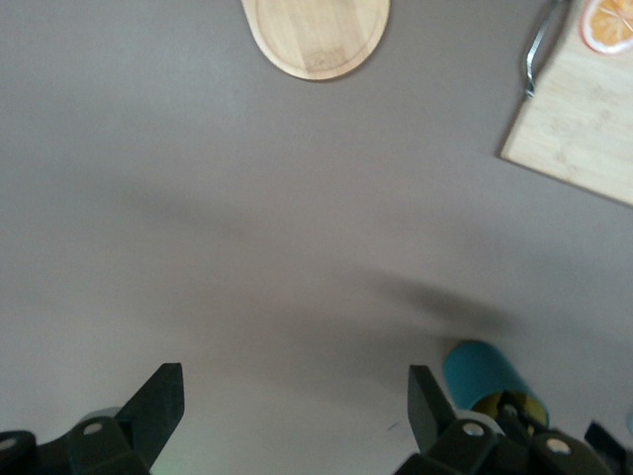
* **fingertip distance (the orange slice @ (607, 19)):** 0.422 m
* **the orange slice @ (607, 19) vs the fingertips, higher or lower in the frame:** higher
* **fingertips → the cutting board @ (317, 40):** 0.340 m
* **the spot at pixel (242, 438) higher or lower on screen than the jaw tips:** lower
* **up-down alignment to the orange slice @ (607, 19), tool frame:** 0.248 m up
